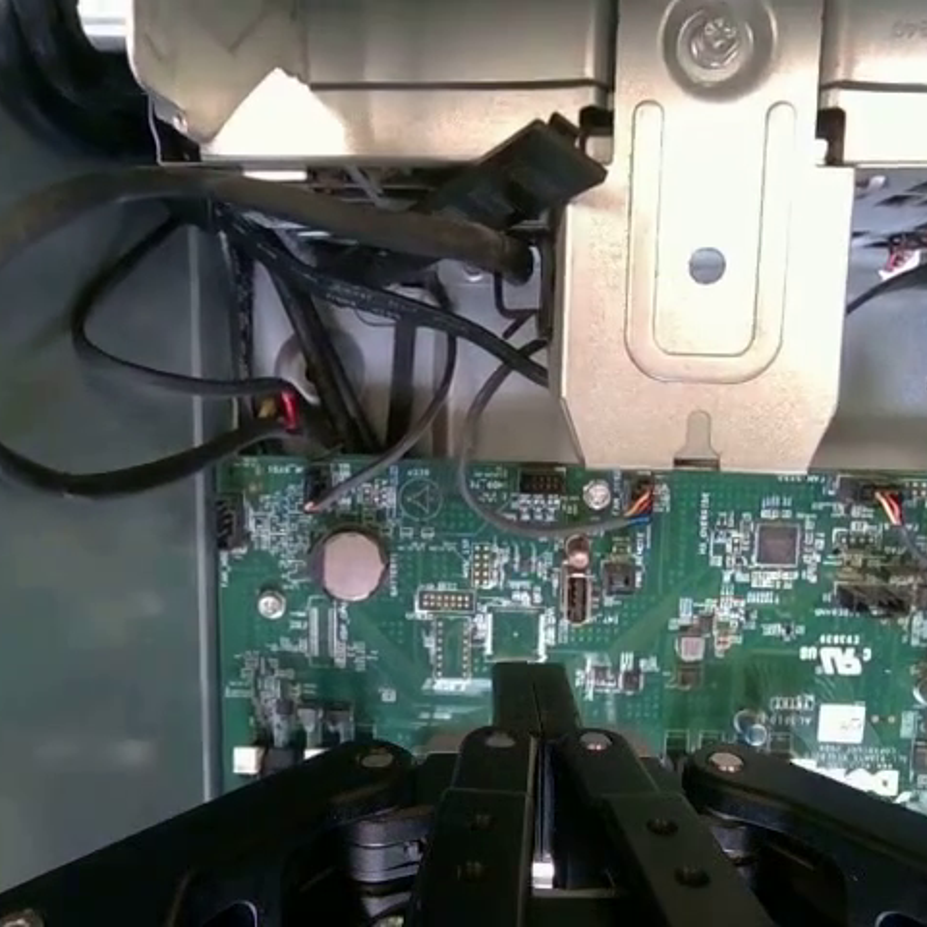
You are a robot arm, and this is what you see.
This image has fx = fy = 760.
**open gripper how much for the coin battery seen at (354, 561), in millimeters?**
I'd put it at 23mm.

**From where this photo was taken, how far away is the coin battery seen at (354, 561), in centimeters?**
21.7cm or so.

